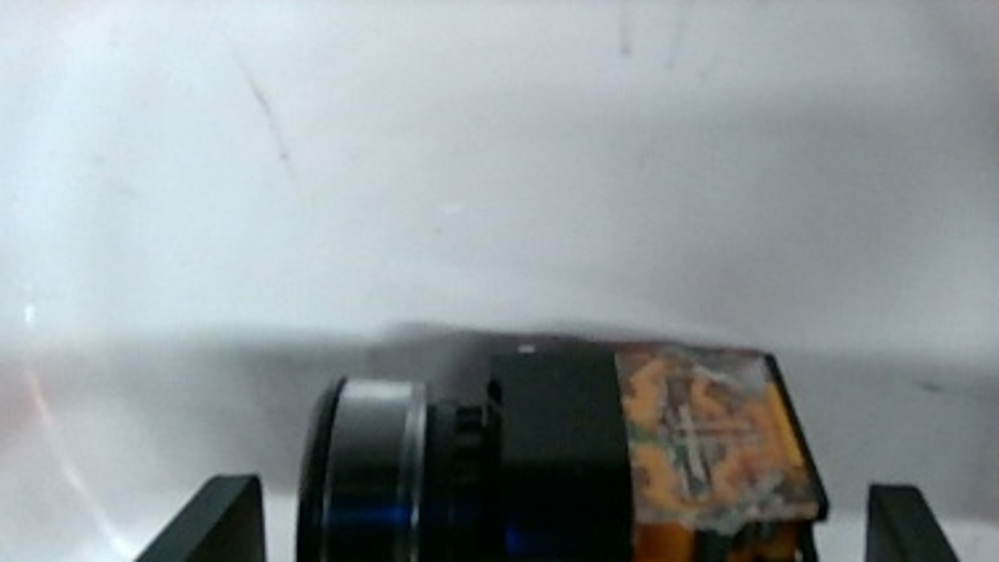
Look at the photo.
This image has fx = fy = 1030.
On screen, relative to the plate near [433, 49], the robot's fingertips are lower.
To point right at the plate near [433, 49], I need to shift 1.8 centimetres left and 7.4 centimetres up.
